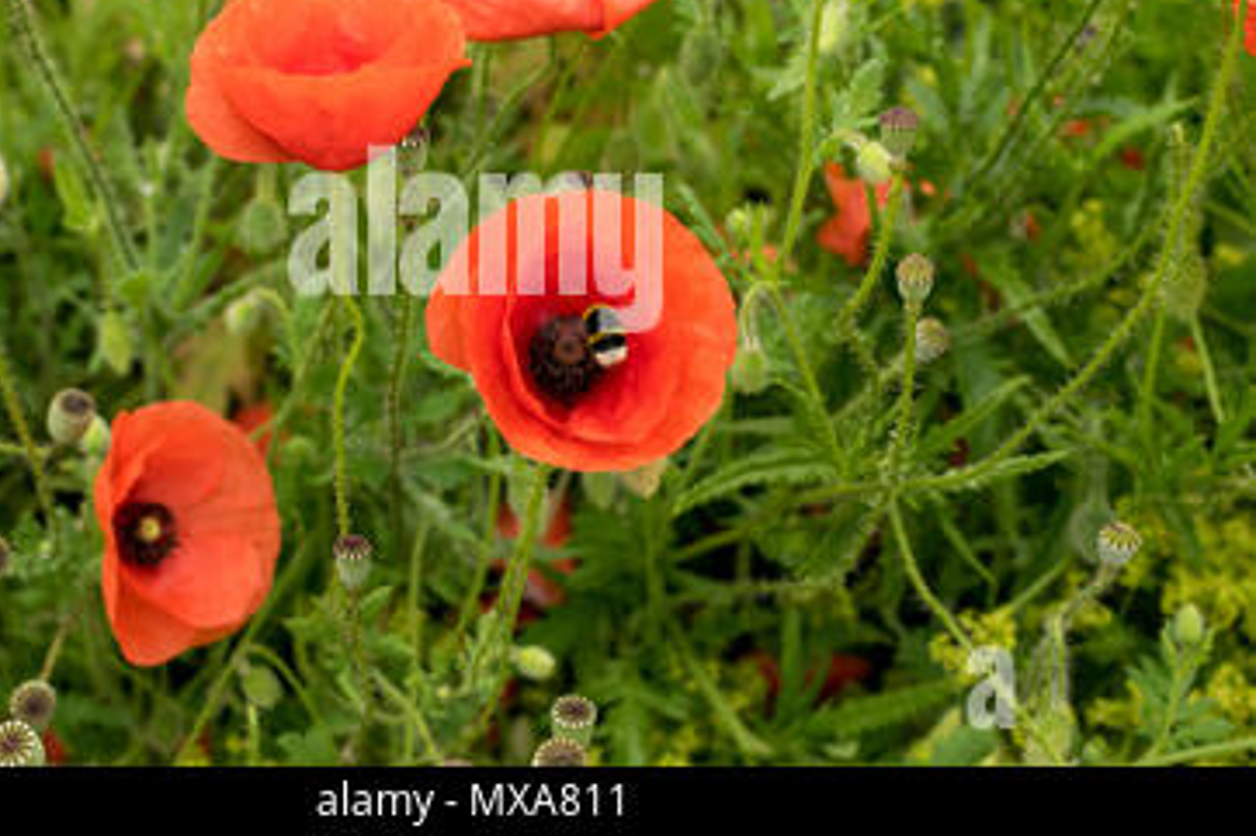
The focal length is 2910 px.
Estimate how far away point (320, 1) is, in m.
0.644
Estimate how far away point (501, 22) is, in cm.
66.6
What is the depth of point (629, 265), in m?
0.630
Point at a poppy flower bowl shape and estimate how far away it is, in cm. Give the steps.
Location: (588, 327)
Edge pixels: (452, 258), (723, 397)
Size in the image = sqrt((723 - 452)^2 + (397 - 258)^2) = 305 px
Real size ≈ 6.5 cm
Depth = focal length * real size / size in the image = 2910 * 6.5 / 305 = 62.0 cm
